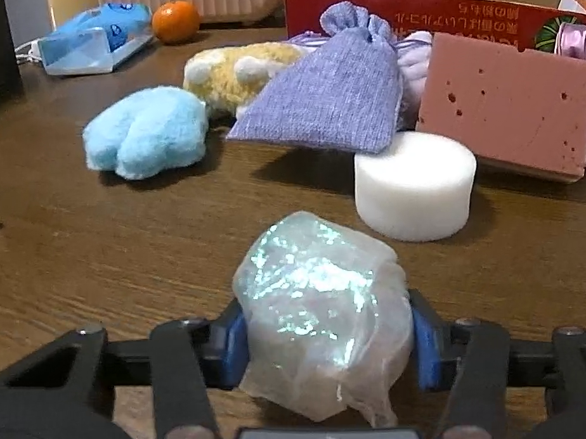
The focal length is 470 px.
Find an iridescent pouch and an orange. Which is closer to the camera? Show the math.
Iridescent pouch: at (320, 291), depth ≈ 11.2 cm
Orange: at (175, 22), depth ≈ 54.9 cm
Compare the depths: 11.2 < 54.9
Closer: iridescent pouch
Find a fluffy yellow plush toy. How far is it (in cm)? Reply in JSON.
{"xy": [228, 76], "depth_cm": 31.1}
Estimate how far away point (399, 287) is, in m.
0.12
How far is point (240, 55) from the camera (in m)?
0.31
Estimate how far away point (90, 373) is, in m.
0.07
